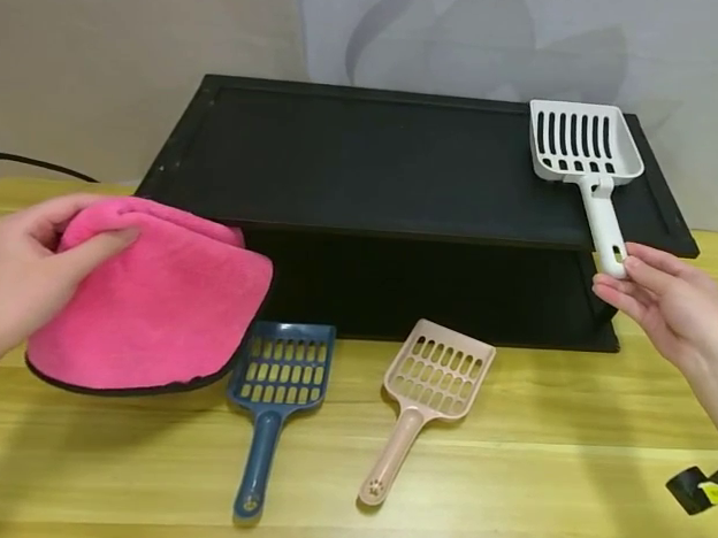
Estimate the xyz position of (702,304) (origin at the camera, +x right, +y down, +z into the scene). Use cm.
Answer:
(22.9, 2.7, 34.1)

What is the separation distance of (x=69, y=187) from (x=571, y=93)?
621mm

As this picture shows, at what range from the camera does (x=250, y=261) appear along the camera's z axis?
449 millimetres

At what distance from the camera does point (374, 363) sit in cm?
56.8

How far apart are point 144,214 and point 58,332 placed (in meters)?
0.105

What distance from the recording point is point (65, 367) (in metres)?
0.408

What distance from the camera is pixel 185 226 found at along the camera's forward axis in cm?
40.3

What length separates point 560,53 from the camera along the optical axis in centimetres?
51.4

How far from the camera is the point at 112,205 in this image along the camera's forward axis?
36.7 cm

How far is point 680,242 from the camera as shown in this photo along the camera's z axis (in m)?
0.433

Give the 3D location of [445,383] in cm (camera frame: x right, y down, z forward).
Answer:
(8.6, 12.5, 54.5)

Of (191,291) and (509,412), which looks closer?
(191,291)

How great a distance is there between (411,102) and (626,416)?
0.426 meters

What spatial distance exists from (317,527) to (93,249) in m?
0.290

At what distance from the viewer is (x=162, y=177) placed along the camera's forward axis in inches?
18.50

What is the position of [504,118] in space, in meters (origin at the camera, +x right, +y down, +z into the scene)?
(0.160, -0.185, 0.582)

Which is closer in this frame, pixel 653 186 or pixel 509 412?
pixel 653 186

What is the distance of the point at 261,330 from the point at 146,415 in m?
0.123

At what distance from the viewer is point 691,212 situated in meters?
0.662

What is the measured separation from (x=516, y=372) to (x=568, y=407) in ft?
0.205
